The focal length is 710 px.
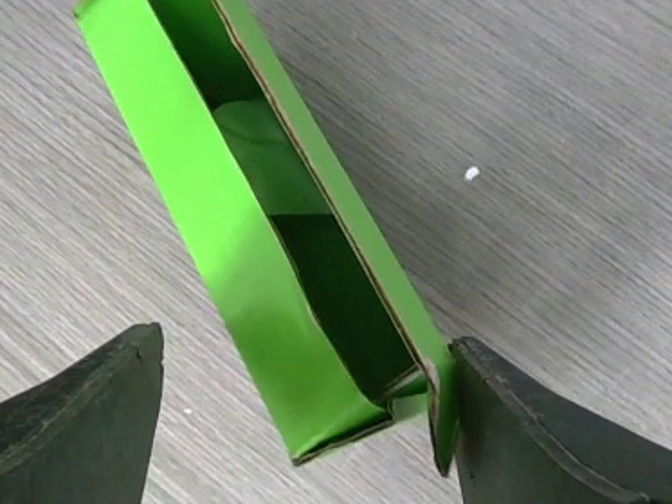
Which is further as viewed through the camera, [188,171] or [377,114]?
[377,114]

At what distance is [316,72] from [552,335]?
0.119 m

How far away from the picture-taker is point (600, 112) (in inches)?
8.88

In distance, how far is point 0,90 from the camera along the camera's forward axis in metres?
0.272

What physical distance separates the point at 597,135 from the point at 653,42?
33mm

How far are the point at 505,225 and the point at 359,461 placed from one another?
97 mm

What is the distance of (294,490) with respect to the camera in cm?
25.5

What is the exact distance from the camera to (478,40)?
23.2cm

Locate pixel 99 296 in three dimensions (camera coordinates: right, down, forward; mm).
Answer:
(-91, 17, 267)

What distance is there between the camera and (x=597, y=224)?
0.228 m

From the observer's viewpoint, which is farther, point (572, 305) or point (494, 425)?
point (572, 305)

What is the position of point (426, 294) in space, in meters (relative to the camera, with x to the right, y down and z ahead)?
(0.030, 0.014, 0.241)

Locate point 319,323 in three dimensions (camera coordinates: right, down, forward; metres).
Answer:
(-0.003, 0.014, 0.142)

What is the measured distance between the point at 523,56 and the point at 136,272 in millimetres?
157

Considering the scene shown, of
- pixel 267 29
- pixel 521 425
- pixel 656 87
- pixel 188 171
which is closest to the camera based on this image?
pixel 521 425

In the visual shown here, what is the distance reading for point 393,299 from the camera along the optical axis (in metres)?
0.133

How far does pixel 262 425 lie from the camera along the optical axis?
256mm

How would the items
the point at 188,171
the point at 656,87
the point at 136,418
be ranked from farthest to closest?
1. the point at 656,87
2. the point at 188,171
3. the point at 136,418

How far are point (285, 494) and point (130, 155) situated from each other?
0.137 m

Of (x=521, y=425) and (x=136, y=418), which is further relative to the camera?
(x=136, y=418)

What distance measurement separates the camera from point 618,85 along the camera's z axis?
22.4cm

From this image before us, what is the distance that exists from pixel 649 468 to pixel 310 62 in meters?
0.194

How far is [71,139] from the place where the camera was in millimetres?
266
